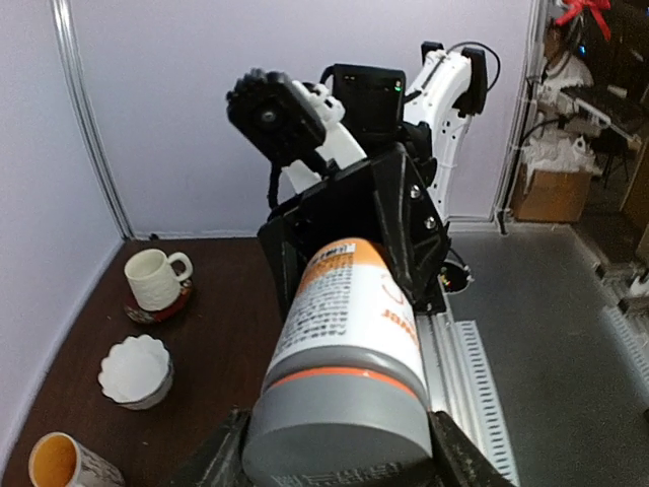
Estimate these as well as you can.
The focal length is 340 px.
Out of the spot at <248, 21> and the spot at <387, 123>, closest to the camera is the spot at <387, 123>.
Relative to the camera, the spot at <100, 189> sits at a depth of 749 mm.
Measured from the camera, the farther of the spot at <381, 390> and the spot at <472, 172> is the spot at <472, 172>.
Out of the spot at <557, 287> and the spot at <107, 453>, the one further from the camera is the spot at <557, 287>.
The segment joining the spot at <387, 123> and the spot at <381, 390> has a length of 222 mm.
